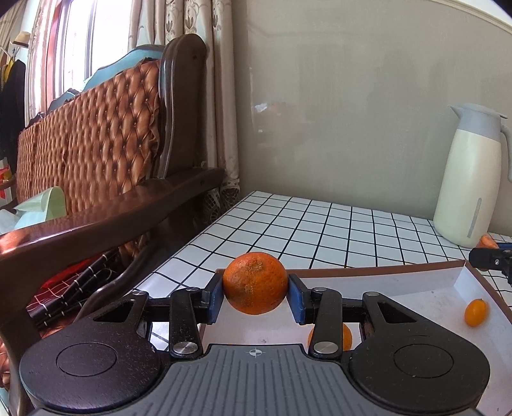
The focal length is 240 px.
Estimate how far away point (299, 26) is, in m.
0.416
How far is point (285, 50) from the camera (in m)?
0.456
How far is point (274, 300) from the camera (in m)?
0.130
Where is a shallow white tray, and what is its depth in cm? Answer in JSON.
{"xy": [384, 281], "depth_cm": 23.8}
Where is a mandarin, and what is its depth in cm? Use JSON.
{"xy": [255, 282], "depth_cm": 12.9}
